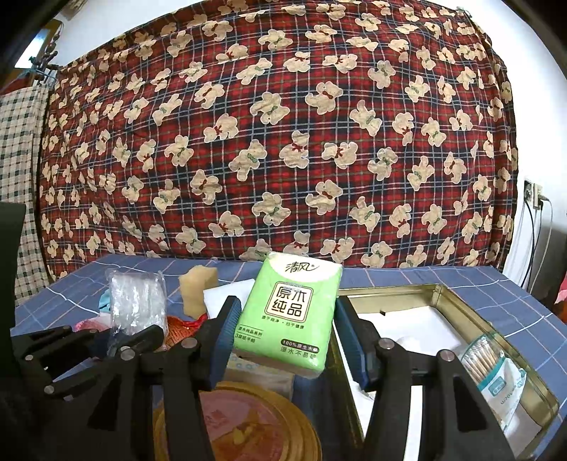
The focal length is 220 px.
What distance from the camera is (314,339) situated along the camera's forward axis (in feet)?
0.316

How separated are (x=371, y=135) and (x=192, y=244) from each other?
457 mm

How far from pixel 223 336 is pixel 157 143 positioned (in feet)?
1.576

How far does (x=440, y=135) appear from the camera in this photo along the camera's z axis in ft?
1.214

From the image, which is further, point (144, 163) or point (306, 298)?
point (144, 163)

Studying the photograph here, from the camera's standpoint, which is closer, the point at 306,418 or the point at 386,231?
the point at 306,418

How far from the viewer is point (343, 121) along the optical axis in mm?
373

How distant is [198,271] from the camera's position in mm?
288

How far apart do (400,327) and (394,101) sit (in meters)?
0.441

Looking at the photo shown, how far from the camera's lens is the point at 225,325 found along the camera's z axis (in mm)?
91

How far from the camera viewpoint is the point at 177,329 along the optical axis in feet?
0.660

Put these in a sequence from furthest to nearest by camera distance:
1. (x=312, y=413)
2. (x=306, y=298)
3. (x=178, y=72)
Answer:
(x=178, y=72), (x=312, y=413), (x=306, y=298)

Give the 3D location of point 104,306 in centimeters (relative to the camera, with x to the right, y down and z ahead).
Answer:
(-24.9, 8.6, 21.2)

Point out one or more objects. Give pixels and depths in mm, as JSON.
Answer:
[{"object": "green tissue pack", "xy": [290, 315], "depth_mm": 105}, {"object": "round gold tin lid", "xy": [248, 425], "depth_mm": 95}, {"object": "open gold tin", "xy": [443, 294], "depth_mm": 257}, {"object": "yellow sponge", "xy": [196, 287], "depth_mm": 259}]

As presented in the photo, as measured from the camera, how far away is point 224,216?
0.438 metres

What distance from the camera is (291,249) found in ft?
1.548

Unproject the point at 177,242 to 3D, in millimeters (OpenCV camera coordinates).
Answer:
(-258, -4, 470)

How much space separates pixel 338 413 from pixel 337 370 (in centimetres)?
4.0
